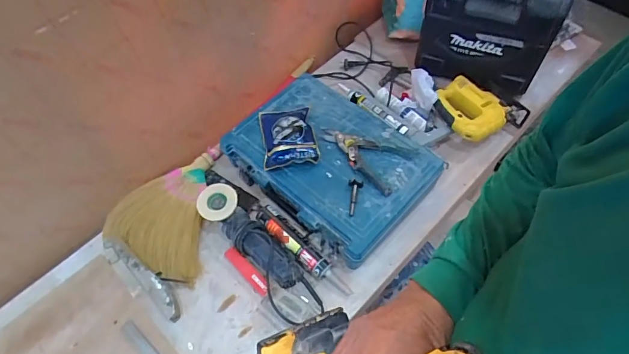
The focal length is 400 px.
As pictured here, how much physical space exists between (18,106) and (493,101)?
1.117m

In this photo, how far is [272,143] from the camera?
3.344 feet

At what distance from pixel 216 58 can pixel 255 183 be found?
35.4cm

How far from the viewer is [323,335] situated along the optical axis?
1.404ft

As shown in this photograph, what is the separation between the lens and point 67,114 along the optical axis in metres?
0.886

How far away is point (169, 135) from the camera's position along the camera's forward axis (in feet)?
3.602

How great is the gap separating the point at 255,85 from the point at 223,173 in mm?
313

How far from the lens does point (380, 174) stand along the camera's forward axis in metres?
0.966

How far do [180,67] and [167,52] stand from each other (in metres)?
0.059

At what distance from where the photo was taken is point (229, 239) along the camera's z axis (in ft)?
3.312

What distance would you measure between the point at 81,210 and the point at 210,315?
1.445ft

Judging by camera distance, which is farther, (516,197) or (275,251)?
(275,251)

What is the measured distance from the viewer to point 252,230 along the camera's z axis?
95.9cm

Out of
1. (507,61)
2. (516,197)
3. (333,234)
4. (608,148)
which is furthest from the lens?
(507,61)

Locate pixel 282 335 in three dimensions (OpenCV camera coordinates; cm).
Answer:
(-3.8, 18.5, 47.2)

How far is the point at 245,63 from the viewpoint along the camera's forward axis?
1.181 meters

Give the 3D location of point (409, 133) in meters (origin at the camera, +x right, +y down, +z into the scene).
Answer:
(0.259, -0.118, 1.093)

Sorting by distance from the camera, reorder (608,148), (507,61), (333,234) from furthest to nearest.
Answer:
(507,61) → (333,234) → (608,148)

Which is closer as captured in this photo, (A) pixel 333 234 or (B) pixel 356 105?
(A) pixel 333 234

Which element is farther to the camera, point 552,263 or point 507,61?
point 507,61

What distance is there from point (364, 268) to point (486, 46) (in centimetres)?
68.5

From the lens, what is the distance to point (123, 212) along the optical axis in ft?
3.475

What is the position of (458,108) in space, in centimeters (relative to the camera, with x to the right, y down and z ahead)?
(39.4, -18.8, 110.2)
